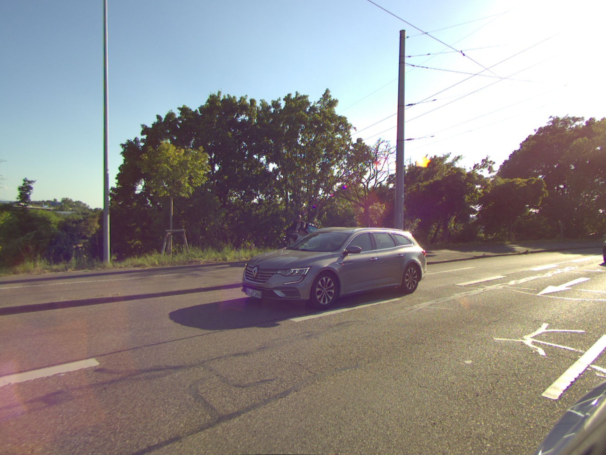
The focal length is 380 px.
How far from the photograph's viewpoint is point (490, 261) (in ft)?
54.7

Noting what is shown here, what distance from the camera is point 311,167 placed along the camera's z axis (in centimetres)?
2122

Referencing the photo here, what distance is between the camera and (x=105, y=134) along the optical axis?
999 cm

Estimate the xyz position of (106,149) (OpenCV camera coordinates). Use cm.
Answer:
(-541, -207, 998)

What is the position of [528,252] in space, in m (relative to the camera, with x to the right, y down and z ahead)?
(13.27, 1.40, 23.18)

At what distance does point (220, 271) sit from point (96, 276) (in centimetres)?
309

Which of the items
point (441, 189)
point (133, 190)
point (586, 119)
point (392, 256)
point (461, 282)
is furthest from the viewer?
point (586, 119)

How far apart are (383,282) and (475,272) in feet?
19.0

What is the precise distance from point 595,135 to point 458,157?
1879 centimetres

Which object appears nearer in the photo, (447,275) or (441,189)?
(447,275)

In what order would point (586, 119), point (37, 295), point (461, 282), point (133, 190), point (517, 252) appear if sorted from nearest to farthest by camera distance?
point (37, 295), point (461, 282), point (133, 190), point (517, 252), point (586, 119)

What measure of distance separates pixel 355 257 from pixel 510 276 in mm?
6592

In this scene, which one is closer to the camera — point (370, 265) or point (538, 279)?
point (370, 265)

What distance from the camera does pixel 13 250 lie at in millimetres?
11365

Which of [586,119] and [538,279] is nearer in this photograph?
[538,279]

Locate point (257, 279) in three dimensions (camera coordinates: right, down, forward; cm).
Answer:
(-89, 97, 725)

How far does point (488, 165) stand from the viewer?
29971mm

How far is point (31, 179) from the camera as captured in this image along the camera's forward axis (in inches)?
490

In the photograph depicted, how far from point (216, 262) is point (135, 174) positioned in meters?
7.65

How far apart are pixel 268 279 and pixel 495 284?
254 inches

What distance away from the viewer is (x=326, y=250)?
7.34m

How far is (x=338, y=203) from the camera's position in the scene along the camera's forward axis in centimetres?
2494

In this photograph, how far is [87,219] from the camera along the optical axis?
1043 inches
